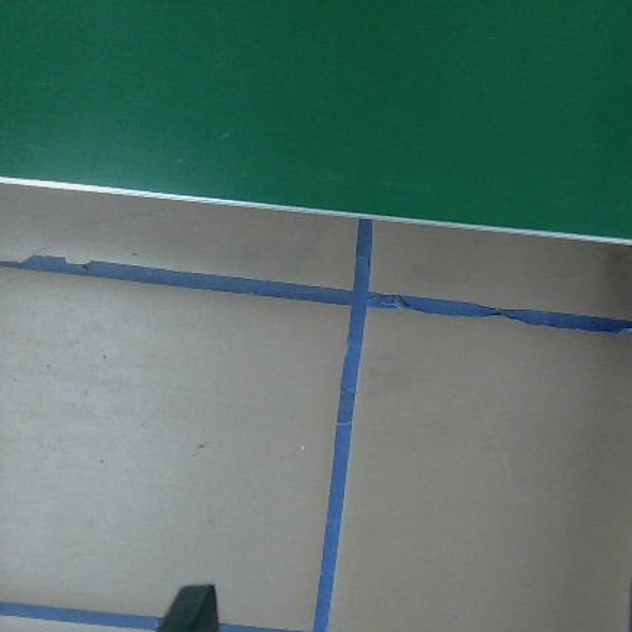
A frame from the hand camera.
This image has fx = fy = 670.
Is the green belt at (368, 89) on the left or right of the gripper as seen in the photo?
left
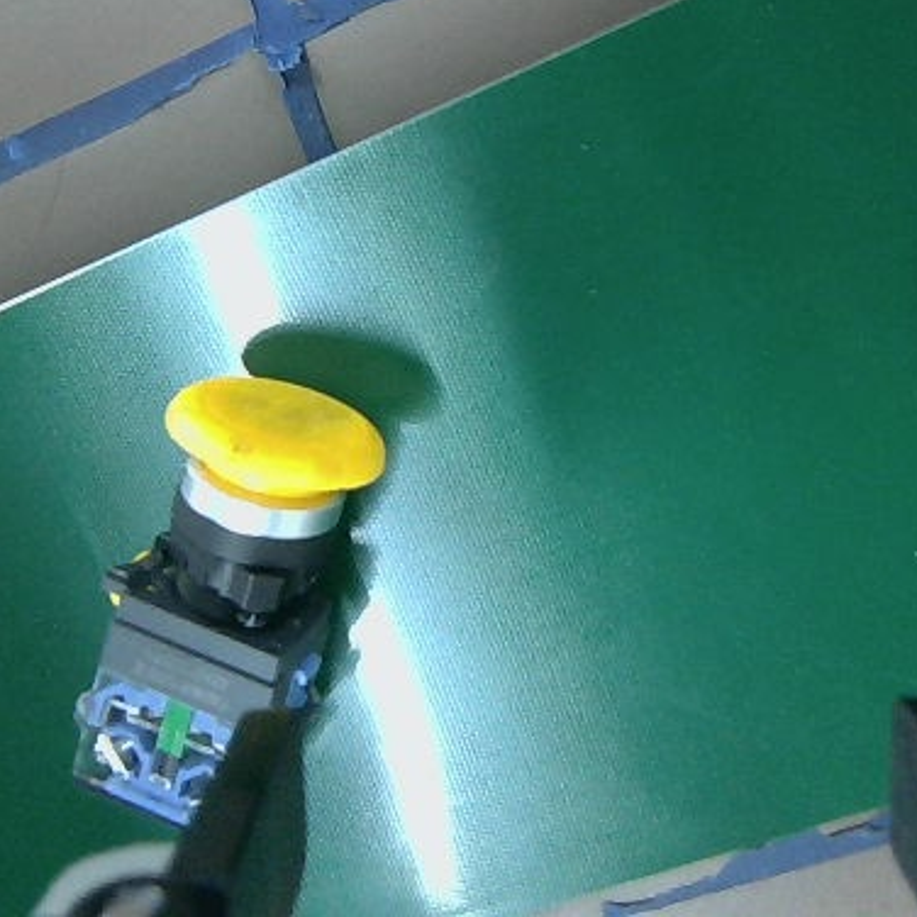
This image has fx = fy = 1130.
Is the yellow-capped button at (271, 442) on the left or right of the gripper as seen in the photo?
left
